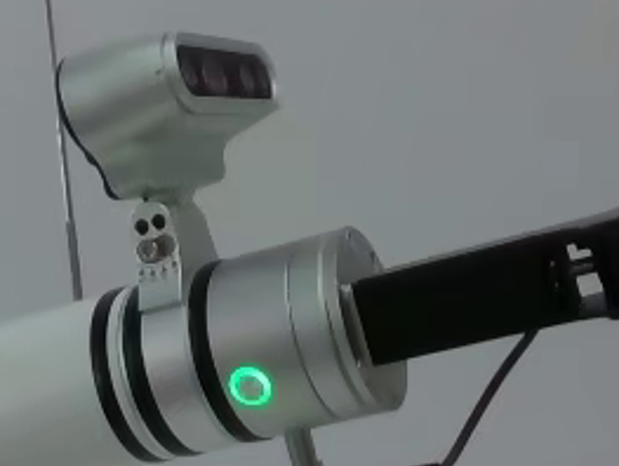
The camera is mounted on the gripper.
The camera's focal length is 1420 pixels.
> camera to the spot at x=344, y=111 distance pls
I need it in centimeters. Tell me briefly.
Estimated at 84.1 centimetres.
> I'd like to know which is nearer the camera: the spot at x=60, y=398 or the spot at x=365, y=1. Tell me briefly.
Should be the spot at x=60, y=398.
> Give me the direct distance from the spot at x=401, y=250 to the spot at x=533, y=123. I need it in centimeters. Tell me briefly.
11.1 centimetres or so.
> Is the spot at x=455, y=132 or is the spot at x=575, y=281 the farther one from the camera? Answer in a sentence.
The spot at x=455, y=132 is further away.
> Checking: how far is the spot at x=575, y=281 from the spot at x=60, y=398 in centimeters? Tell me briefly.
Approximately 16.4 centimetres.
